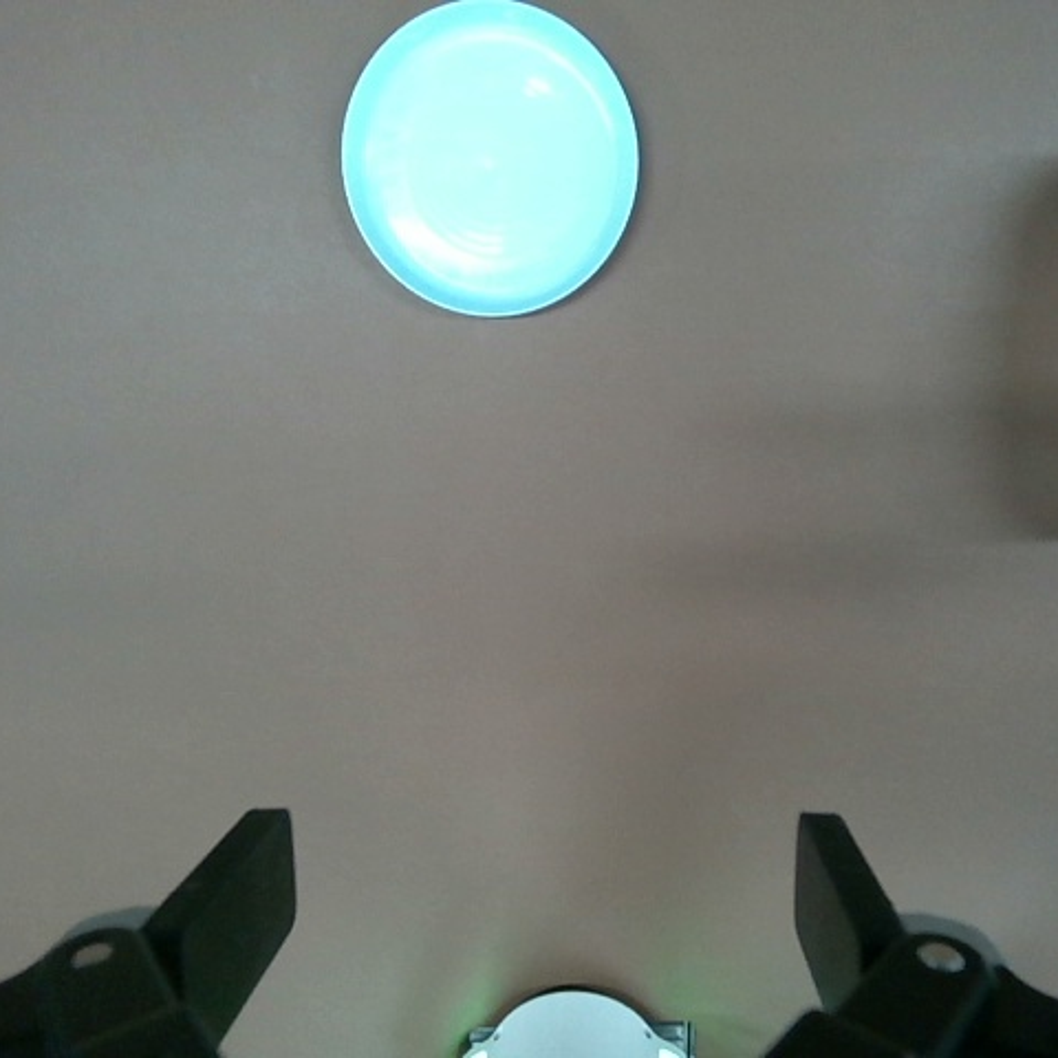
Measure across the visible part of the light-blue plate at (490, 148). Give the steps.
True size: about 18.6 cm
Edge pixels: (342, 158), (638, 158)
Size in pixels = 638 - 342 = 296 px
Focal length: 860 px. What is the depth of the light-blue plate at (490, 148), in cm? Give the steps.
Distance = focal length * true size / size in pixels = 860 * 18.6 / 296 = 54.0 cm
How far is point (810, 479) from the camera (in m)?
0.599
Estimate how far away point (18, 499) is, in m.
0.604
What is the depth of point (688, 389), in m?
0.584
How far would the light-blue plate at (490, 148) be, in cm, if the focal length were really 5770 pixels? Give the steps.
Distance = focal length * true size / size in pixels = 5770 * 18.6 / 296 = 362.6 cm
